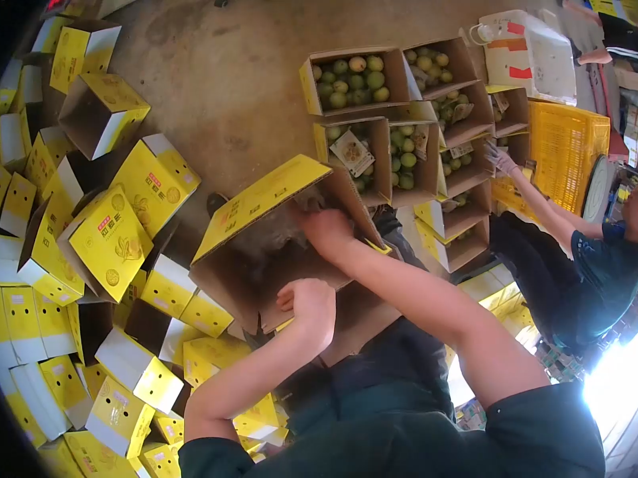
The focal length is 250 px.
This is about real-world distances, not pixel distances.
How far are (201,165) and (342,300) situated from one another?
69.5 cm

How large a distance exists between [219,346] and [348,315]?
1.829 feet

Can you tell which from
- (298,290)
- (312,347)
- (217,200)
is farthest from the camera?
(217,200)

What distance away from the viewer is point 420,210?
3.339 feet

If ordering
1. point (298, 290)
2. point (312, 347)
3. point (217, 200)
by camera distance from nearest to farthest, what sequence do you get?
point (312, 347) < point (298, 290) < point (217, 200)

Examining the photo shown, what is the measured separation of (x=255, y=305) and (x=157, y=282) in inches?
21.08

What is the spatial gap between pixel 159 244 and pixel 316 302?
2.790 feet

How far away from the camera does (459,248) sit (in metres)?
1.036

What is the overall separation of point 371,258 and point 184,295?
2.449ft

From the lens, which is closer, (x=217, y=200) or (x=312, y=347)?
(x=312, y=347)

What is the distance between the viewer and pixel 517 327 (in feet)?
3.870

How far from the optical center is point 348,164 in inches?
30.27

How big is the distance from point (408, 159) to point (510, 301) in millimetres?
1268

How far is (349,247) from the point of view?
0.408 metres

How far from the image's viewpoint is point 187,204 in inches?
34.41

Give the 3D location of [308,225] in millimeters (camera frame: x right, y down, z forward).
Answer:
(-19, -25, 446)

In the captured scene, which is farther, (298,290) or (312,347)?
(298,290)

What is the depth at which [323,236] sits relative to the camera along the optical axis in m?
0.429

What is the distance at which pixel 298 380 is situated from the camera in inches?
18.00

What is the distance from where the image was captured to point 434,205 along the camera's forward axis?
84.1 cm

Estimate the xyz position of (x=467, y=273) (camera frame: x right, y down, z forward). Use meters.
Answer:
(0.851, 0.208, 1.218)

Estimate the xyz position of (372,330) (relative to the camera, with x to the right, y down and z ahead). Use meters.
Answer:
(0.123, 0.217, 0.540)
